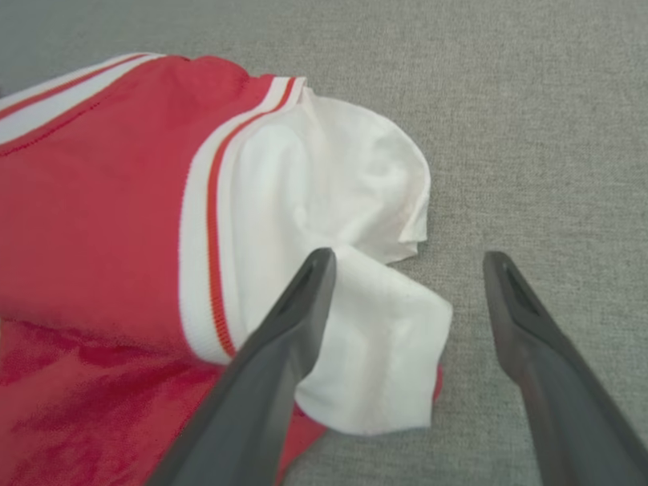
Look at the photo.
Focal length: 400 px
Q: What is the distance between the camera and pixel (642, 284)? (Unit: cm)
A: roughly 11.8 centimeters
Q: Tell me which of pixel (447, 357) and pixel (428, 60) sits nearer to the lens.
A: pixel (447, 357)
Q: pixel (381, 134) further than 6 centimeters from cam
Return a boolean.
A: true
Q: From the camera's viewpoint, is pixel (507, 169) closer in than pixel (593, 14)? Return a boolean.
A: true
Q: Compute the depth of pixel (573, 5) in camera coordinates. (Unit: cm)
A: roughly 18.2 centimeters
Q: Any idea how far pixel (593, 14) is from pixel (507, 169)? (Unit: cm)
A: roughly 11.3 centimeters
